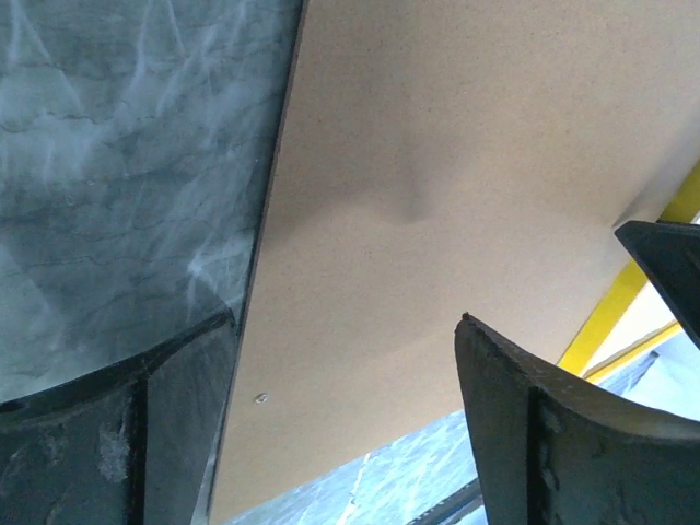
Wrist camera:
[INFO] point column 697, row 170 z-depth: 0.310 m
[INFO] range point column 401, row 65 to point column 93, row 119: 0.078 m
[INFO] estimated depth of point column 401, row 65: 0.129 m
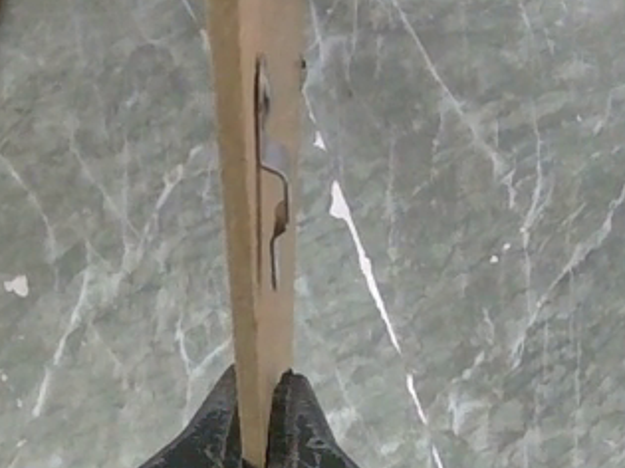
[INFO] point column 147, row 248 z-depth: 0.464 m
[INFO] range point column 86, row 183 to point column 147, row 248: 0.049 m
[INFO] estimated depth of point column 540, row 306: 0.480 m
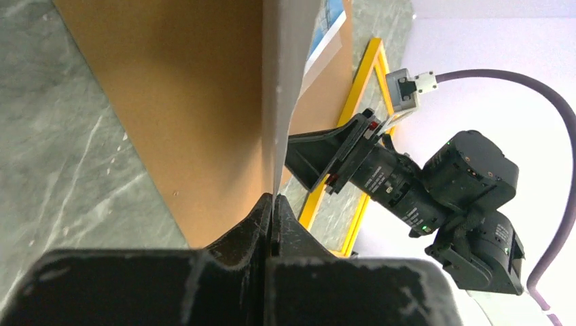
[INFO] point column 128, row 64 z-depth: 0.219 m
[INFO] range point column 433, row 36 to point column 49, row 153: 0.883 m
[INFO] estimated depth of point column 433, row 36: 0.789 m
